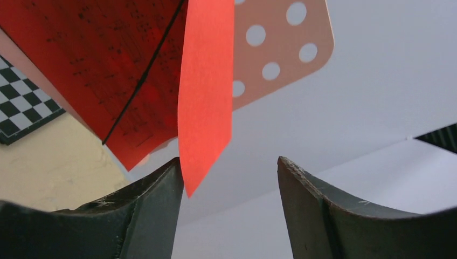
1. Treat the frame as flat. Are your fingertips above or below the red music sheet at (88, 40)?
Below.
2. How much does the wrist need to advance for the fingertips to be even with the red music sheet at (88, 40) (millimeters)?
124 mm.
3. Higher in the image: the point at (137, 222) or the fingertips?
The fingertips.
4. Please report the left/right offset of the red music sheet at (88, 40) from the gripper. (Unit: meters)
0.130 m left.
